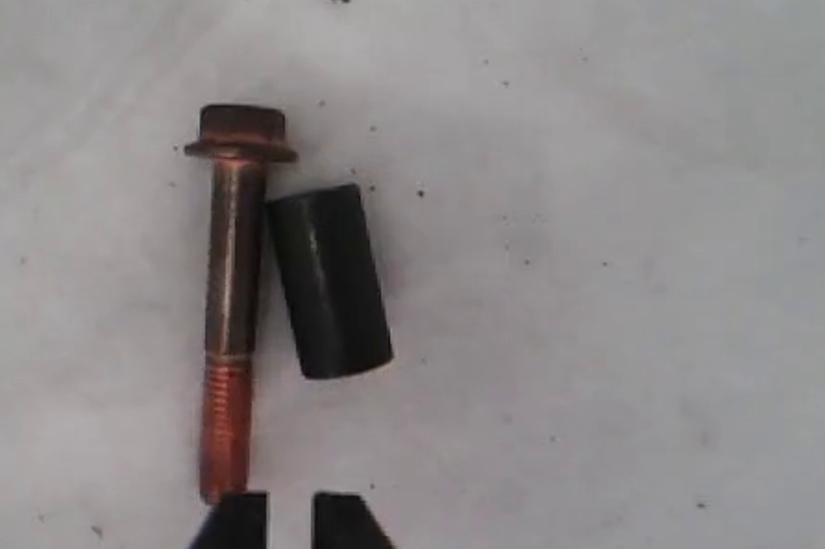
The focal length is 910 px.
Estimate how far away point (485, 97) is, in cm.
17.8
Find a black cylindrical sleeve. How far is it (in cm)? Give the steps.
Location: (332, 281)
Opposite edges: (311, 192), (349, 376)
Apparent size = √((349 − 311)² + (376 − 192)²) = 188 px
Actual size ≈ 3.3 cm
Depth = focal length × actual size ÷ apparent size = 910 × 3.3 ÷ 188 = 16.0 cm
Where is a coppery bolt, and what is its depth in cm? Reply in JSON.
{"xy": [230, 331], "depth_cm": 16.4}
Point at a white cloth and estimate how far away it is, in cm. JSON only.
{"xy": [652, 472], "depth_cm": 18.7}
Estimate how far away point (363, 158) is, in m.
0.175
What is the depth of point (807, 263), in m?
0.188
